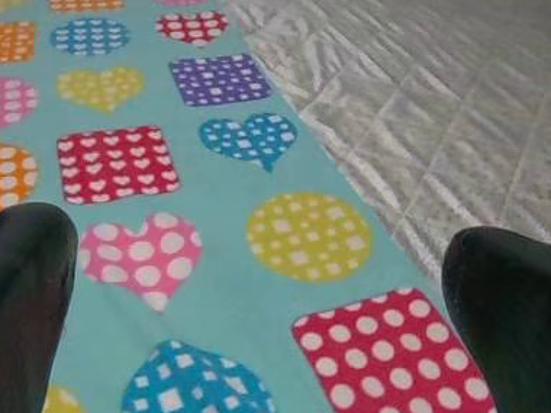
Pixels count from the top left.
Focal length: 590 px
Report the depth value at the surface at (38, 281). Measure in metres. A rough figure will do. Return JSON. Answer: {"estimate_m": 0.08}
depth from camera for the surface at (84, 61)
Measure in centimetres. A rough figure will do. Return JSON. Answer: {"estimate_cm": 86}
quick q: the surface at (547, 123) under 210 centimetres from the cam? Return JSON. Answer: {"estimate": true}
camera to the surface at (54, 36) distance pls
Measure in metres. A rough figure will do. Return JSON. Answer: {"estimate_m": 0.90}
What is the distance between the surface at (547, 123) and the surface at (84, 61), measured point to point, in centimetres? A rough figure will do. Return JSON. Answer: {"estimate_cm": 67}
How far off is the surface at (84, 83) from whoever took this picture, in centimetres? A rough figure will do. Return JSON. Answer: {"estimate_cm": 81}
